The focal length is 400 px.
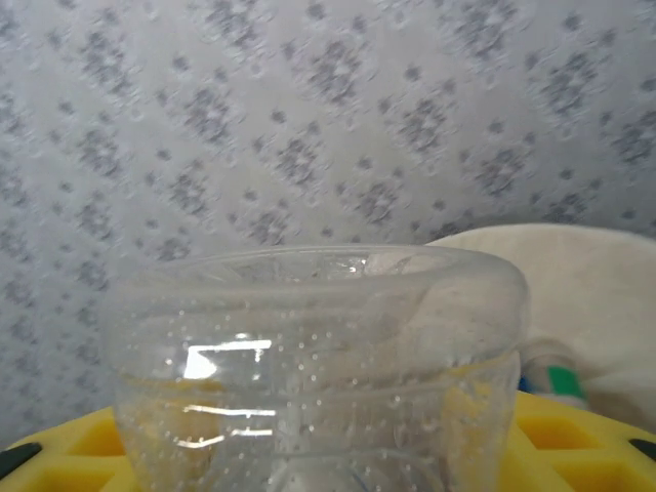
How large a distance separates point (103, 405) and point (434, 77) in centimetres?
70.5

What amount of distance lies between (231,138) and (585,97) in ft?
0.978

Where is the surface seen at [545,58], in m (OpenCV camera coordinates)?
(0.166, -0.144, 0.303)

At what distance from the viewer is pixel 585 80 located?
312mm

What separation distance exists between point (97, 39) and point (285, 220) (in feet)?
0.712

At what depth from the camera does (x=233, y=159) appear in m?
0.369

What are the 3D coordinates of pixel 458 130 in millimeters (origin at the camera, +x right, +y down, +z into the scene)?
(111, -99, 343)

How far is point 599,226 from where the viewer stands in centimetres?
39.7

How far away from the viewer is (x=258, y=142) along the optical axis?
0.358 metres

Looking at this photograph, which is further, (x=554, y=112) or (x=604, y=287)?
(x=554, y=112)

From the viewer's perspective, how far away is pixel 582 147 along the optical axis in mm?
346

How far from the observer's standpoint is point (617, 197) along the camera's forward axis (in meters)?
0.376

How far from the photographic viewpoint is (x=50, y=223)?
0.426 metres

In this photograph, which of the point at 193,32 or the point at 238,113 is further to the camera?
the point at 238,113

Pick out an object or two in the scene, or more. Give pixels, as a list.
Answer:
- clear bottle (308, 349)

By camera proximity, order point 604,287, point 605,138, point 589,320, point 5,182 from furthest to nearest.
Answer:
point 5,182 > point 605,138 > point 589,320 > point 604,287

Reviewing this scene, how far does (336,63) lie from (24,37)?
24.6cm

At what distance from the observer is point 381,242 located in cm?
42.3
